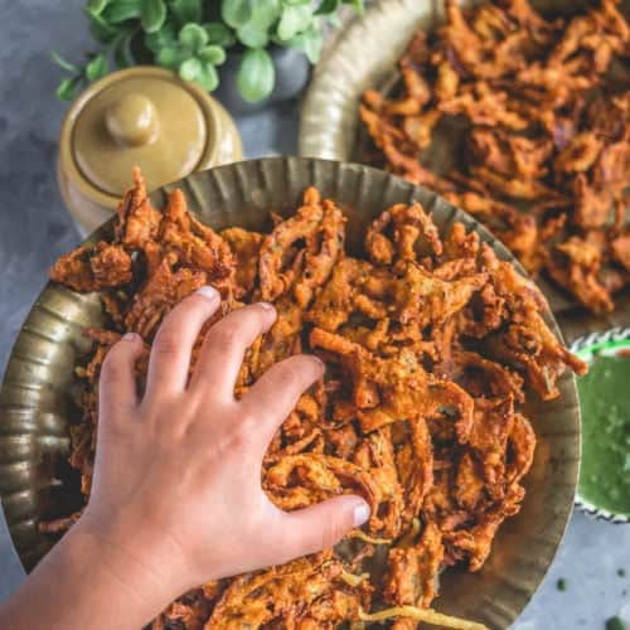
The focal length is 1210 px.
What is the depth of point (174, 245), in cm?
48.5
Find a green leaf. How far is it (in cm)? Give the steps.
Pixel: (256, 74)
Opposite edges: (252, 102), (257, 48)
Size in the image = sqrt((257 - 252)^2 + (102 - 48)^2) = 54 px
Actual size ≈ 2.6 cm
Distance = focal length * actual size / size in the image = 1210 * 2.6 / 54 = 58.3 cm
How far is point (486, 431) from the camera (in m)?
0.482
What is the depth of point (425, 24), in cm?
65.1
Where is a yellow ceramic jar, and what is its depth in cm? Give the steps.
Pixel: (137, 139)
Opposite edges: (58, 173), (219, 103)
Size in the image = sqrt((219 - 58)^2 + (173 - 103)^2) = 176 px
Actual size ≈ 7.8 cm
Distance = focal length * actual size / size in the image = 1210 * 7.8 / 176 = 53.6 cm
